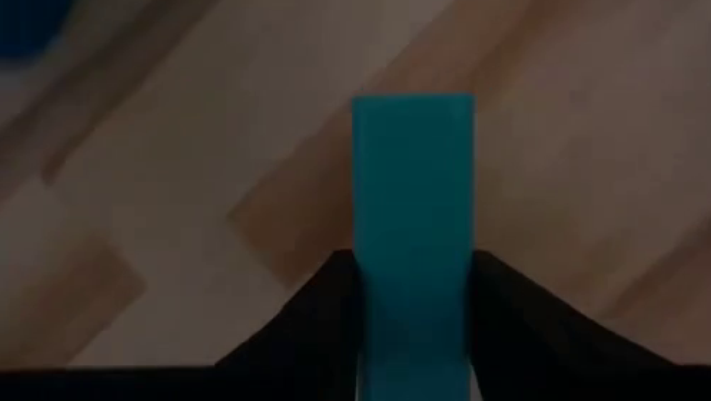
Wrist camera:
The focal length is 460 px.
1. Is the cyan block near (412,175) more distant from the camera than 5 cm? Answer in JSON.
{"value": true}
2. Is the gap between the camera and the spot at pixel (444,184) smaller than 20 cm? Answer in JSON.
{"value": true}
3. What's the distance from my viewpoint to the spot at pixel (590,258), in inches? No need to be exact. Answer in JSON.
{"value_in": 5}
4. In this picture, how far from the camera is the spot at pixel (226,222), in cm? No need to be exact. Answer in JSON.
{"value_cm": 13}
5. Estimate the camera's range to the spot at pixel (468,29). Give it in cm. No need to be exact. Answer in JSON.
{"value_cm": 12}
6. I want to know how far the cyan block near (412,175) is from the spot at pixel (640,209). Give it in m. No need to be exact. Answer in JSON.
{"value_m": 0.07}
